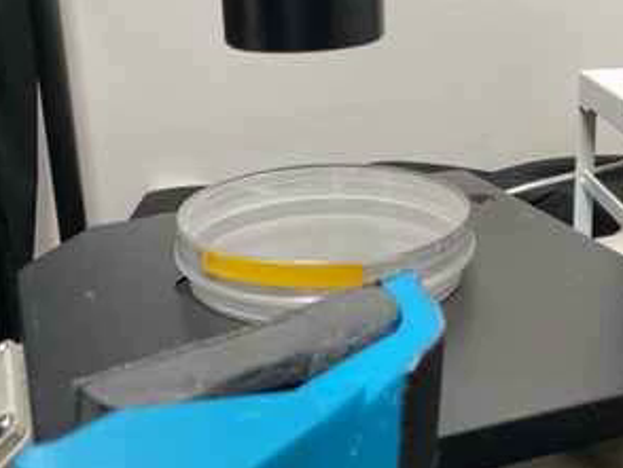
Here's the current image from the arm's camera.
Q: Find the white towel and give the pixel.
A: No white towel visible
Q: how far away is the point at (x=28, y=142) from the camera in this shot
Use millimeters. Leave out the unit.
A: 920
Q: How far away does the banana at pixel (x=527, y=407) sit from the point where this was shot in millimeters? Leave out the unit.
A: Banana not visible
Q: 100 millimeters: is the dish at pixel (x=327, y=231) farther than that from the camera? Return a boolean.
A: True
